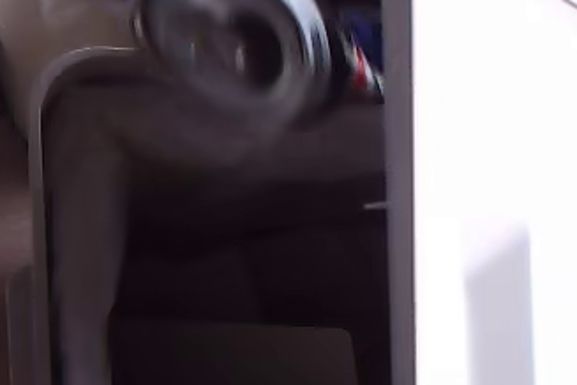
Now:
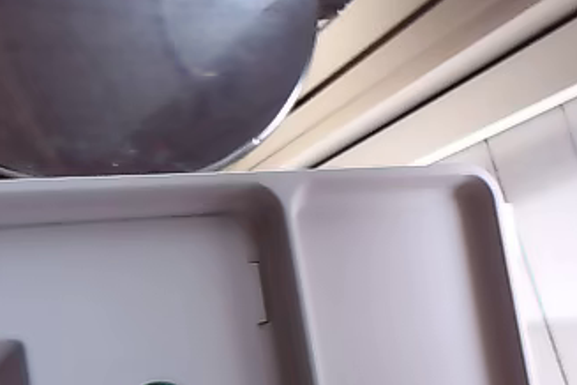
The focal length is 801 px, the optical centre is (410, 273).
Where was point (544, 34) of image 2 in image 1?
out of view
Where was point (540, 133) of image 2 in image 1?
out of view
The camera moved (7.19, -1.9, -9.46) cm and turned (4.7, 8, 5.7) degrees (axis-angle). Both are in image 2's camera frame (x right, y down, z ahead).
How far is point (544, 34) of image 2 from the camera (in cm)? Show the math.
Same point in image 1: out of view, so can't triangulate
Estimated depth ≈ 61.4 cm
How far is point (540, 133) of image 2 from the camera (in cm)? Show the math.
Same point in image 1: out of view, so can't triangulate
Estimated depth ≈ 69.9 cm
